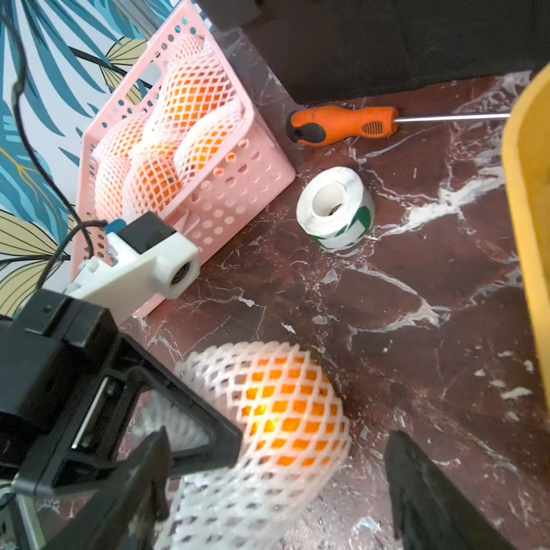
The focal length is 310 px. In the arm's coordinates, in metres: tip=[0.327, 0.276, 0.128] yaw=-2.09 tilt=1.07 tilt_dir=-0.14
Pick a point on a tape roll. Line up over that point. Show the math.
Tape roll: at (335, 207)
Going straight down, the gripper lands at: (388, 449)
Offset right in the image ≈ -0.007 m
Offset up in the image ≈ 0.149 m
Image right, in the arm's axes = (cos(yaw), sin(yaw)) = (cos(-2.09), sin(-2.09)) = (-0.496, -0.868)
Image up, in the arm's axes = (-sin(yaw), cos(yaw)) = (0.868, -0.496)
Move = offset right · image right + offset up · image up = -0.007 · (-0.496, -0.868) + 0.149 · (0.868, -0.496) = (0.133, -0.068) m
New position = tip + move = (0.327, 0.276) + (0.133, -0.068) = (0.460, 0.208) m
Distance to move = √(0.133² + (-0.068)²) = 0.149 m
Lined up already (within 0.02 m)? 0.149 ≥ 0.02, so no
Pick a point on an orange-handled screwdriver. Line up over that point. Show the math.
Orange-handled screwdriver: at (342, 124)
Going straight down, the gripper lands at: (388, 449)
Offset right in the image ≈ 0.008 m, ignoring height (the point only appears left of the landing spot because of the viewpoint)
Offset up in the image ≈ 0.221 m
Image right, in the arm's axes = (cos(yaw), sin(yaw)) = (cos(-2.09), sin(-2.09)) = (-0.496, -0.868)
Image up, in the arm's axes = (-sin(yaw), cos(yaw)) = (0.868, -0.496)
Move = offset right · image right + offset up · image up = 0.008 · (-0.496, -0.868) + 0.221 · (0.868, -0.496) = (0.188, -0.117) m
New position = tip + move = (0.327, 0.276) + (0.188, -0.117) = (0.515, 0.159) m
Distance to move = √(0.188² + (-0.117)²) = 0.221 m
Lined up already (within 0.02 m)? 0.221 ≥ 0.02, so no
